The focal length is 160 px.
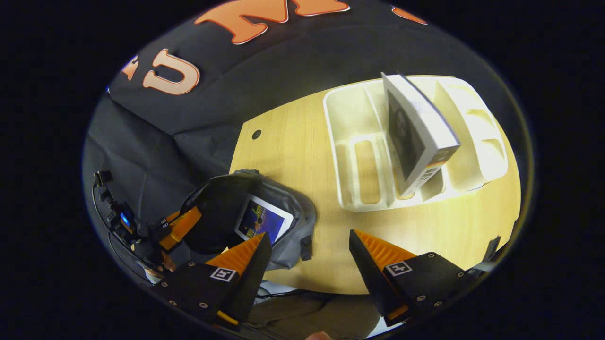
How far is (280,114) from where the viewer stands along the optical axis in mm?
614

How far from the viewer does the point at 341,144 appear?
0.321 meters

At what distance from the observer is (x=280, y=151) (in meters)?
0.526

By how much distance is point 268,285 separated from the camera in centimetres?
34.1

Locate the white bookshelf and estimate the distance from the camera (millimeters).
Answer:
(352, 156), 375 millimeters

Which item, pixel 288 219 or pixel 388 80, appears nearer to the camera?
pixel 388 80

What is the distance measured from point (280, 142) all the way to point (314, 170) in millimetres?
205

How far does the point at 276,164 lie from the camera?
0.512m

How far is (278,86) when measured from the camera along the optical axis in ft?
1.640

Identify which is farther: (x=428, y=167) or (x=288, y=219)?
(x=288, y=219)

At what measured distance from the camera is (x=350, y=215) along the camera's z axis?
1.076ft

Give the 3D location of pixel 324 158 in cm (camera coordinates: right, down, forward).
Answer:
(6.0, -4.8, 42.5)

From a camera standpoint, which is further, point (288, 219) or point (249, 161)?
point (249, 161)

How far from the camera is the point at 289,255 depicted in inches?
12.86

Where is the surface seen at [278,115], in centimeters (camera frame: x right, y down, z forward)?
(-11.0, -29.0, 62.0)

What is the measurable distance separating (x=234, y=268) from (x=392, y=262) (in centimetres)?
10.7

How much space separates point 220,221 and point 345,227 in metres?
0.338

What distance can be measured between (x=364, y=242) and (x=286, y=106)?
66.7 centimetres
